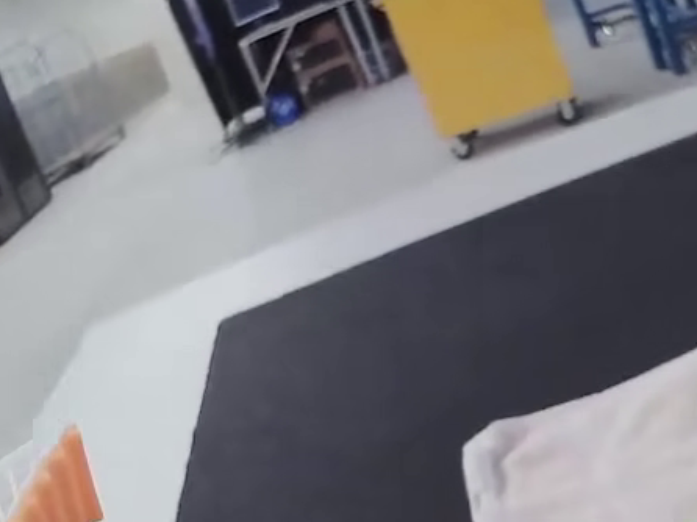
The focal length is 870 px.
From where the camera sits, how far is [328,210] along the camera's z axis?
12.500 ft

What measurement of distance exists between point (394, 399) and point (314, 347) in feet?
0.52

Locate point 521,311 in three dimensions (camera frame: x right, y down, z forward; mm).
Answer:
(132, 39, 654)

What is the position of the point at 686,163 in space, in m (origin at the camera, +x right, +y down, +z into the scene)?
(0.334, -0.101, 0.800)

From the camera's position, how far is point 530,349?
597mm

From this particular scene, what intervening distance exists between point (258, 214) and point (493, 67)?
1.35 meters

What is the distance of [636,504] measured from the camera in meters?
0.40

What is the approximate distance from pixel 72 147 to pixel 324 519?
25.999 feet

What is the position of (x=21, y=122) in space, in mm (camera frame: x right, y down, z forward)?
(-3002, -1284, 7165)

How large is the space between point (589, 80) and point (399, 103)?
1412 millimetres

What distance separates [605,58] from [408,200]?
389.9cm

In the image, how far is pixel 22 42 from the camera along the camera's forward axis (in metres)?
7.48

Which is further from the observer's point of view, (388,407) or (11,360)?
(11,360)

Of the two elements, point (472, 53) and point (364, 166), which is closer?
point (472, 53)

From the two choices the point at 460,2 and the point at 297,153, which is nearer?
the point at 460,2

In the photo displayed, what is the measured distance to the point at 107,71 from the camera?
28.068 feet

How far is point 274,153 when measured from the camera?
17.636ft

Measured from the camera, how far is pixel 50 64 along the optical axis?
773.4 centimetres

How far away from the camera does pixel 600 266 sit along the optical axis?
671mm

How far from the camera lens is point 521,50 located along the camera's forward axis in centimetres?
352.9

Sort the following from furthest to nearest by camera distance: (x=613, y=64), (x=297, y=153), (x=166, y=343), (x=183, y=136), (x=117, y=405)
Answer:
(x=183, y=136), (x=297, y=153), (x=613, y=64), (x=166, y=343), (x=117, y=405)

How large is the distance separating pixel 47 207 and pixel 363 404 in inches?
282.18

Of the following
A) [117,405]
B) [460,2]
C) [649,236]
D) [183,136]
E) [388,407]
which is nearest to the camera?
[388,407]
